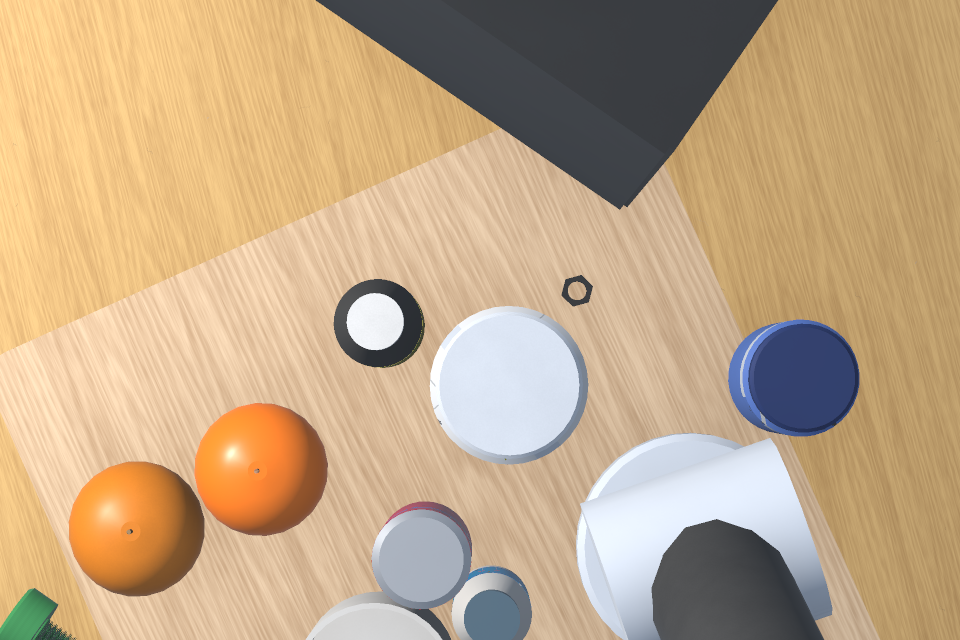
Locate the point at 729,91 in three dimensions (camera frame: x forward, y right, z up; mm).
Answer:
(2013, 142, 130)

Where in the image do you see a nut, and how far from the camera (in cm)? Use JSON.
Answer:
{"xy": [582, 281], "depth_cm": 200.1}

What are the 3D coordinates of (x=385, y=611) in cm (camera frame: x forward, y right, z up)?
(200.2, -5.4, -16.5)

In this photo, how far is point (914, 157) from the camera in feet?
6.601

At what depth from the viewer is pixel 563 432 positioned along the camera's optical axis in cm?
190.8

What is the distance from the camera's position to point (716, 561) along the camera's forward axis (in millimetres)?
1768

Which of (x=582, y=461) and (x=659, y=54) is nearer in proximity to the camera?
(x=659, y=54)

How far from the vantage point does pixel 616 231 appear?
201.0 cm

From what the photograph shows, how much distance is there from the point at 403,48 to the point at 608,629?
0.353m

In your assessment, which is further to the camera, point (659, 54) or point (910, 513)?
point (910, 513)

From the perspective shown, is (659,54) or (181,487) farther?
(181,487)

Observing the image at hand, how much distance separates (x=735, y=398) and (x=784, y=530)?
18.2 cm

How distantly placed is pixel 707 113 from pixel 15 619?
1.587 feet

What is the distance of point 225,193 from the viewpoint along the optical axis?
2.012 meters

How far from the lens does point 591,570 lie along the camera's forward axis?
1.972 m

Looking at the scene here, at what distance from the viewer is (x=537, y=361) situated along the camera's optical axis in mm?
1907

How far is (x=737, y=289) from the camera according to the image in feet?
6.597

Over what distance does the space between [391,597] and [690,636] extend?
0.211 m
